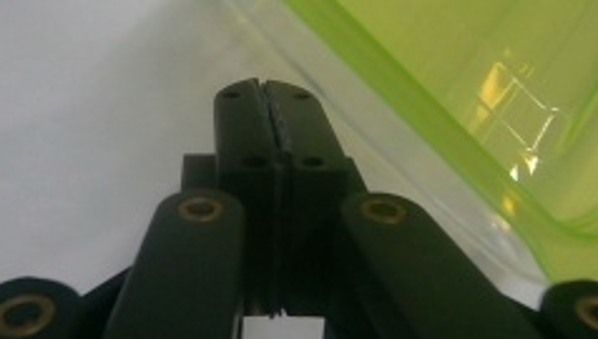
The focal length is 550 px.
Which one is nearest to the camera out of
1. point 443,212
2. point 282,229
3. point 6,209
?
point 282,229

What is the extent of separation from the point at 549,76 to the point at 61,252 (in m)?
0.144

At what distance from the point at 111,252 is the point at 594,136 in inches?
5.61

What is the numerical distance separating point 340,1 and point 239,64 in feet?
0.110

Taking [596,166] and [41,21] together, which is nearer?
[41,21]

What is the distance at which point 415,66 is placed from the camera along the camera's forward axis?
5.99 inches

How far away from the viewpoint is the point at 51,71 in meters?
0.115

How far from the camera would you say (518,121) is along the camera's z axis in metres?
0.164

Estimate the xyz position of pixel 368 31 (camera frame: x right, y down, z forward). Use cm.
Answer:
(1.8, -3.7, 14.7)

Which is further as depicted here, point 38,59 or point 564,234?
point 564,234

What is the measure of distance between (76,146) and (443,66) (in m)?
0.100

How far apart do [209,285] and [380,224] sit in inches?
1.02

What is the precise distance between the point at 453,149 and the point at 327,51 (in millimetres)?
42

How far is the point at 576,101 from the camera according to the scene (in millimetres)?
173

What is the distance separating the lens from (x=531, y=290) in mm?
158

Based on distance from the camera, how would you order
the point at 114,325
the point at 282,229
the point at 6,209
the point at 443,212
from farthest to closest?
1. the point at 443,212
2. the point at 6,209
3. the point at 282,229
4. the point at 114,325

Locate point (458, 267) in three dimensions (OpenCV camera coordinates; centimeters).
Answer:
(1.9, 1.2, 7.0)

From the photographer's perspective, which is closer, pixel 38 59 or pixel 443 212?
pixel 38 59

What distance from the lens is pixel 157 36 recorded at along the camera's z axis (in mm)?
125

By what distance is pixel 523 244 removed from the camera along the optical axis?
0.506ft

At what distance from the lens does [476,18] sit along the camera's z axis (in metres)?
0.162

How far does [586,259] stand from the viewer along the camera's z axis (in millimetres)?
167

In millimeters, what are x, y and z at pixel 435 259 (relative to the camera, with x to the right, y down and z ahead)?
(16, 11, 70)
